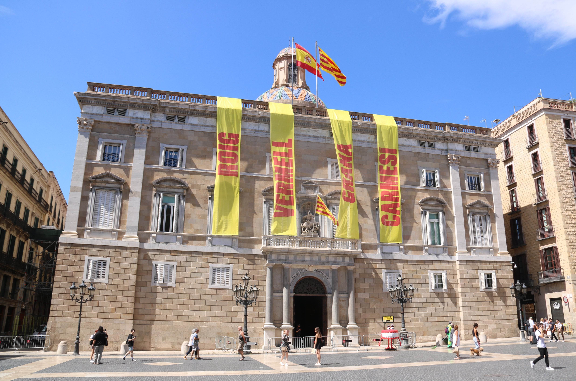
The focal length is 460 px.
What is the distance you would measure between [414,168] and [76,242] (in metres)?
24.5

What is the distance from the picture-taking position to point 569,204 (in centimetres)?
3775

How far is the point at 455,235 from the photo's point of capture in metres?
34.6

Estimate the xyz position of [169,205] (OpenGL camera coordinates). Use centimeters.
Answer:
(-795, -99, -3072)

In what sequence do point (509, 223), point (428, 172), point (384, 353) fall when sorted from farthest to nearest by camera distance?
point (509, 223), point (428, 172), point (384, 353)

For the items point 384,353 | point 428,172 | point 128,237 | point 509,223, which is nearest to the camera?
point 384,353

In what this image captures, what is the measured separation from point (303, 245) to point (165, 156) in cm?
1133

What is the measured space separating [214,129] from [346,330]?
16565mm

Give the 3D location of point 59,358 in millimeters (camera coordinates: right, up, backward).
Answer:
(-11336, -8351, -22641)

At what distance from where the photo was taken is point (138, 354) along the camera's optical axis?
26109 mm

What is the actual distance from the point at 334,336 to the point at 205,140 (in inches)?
628

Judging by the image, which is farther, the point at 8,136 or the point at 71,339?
the point at 8,136

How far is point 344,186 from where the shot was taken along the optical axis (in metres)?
32.3

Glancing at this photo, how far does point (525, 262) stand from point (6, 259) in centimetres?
4401

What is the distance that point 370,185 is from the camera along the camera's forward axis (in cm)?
3406

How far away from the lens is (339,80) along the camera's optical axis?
37031 millimetres

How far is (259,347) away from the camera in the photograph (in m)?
29.0

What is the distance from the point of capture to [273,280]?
30125mm

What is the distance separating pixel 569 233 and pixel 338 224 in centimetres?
2001

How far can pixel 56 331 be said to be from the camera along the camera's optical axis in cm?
2691

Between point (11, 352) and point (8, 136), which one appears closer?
point (11, 352)

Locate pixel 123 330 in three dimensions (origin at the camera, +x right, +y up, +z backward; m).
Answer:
(-9.88, -8.46, -27.55)

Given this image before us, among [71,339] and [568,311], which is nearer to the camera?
[71,339]
